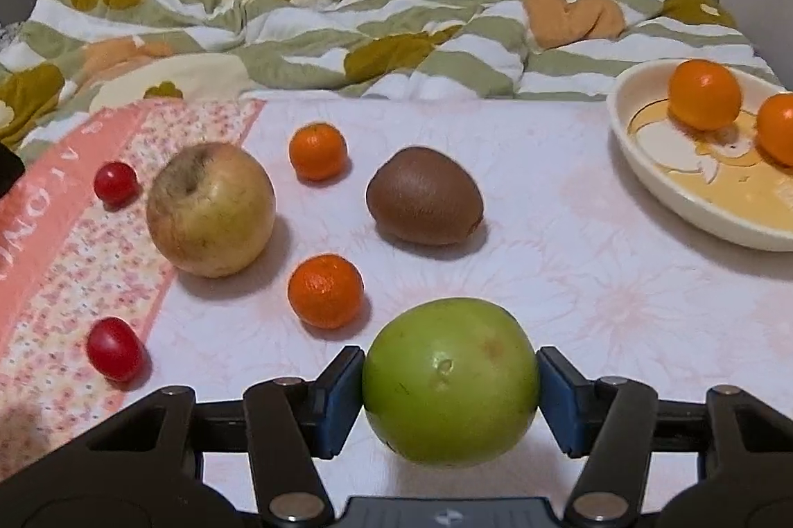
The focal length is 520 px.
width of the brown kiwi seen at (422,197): 6.1 centimeters
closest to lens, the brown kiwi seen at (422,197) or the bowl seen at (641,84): the brown kiwi
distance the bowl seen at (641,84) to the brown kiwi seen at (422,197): 20.8 centimeters
